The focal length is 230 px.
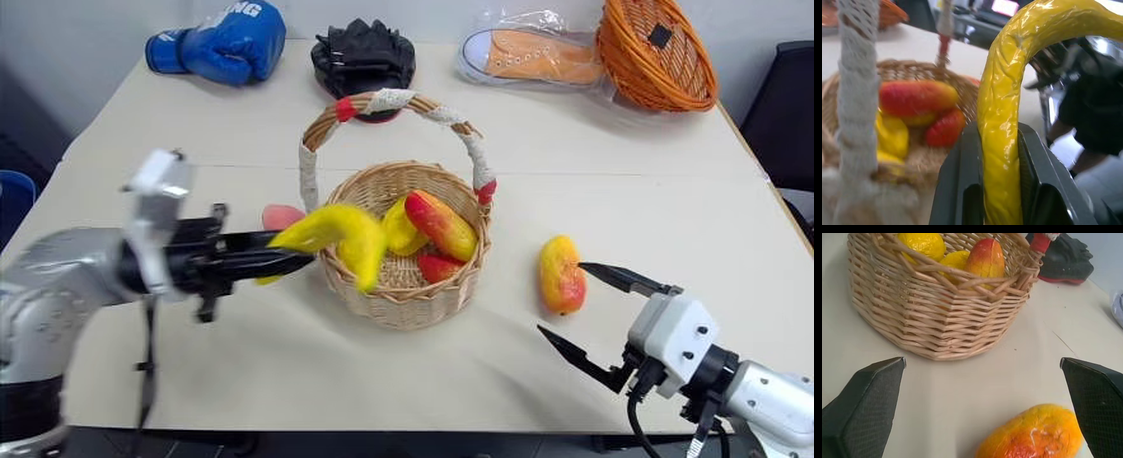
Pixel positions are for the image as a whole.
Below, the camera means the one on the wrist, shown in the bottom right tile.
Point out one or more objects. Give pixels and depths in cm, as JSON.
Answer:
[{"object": "mango", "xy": [1031, 444], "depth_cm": 16.4}]

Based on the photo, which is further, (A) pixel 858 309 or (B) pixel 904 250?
(A) pixel 858 309

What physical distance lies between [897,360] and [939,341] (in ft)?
0.381

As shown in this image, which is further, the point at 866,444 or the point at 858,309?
the point at 858,309

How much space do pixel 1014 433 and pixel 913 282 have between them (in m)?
0.138

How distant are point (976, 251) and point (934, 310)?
0.089 meters

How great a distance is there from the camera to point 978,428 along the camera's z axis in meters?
0.195

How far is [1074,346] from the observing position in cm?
35.7

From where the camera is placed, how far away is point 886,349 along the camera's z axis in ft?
0.697

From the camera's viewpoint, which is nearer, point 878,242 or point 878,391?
point 878,391

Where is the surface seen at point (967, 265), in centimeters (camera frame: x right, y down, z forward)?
(-0.5, -8.0, 22.6)

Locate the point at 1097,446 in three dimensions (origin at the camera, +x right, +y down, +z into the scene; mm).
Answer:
(41, 34, 75)

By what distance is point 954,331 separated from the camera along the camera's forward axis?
8.21 inches

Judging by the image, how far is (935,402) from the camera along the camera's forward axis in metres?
0.197

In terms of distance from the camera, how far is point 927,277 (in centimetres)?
16.7

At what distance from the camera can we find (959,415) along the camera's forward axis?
197 mm

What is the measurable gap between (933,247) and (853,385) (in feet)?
0.875

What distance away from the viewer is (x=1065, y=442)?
0.180 metres
